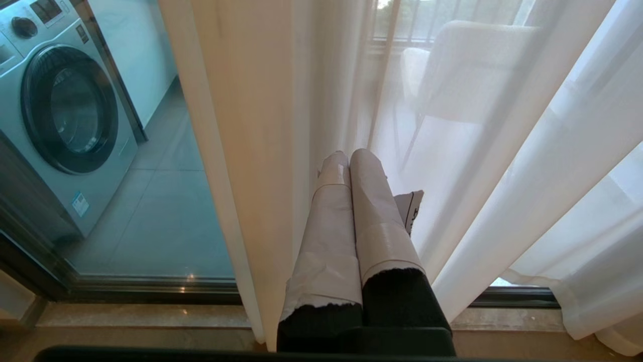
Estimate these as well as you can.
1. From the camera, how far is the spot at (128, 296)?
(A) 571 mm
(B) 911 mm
B
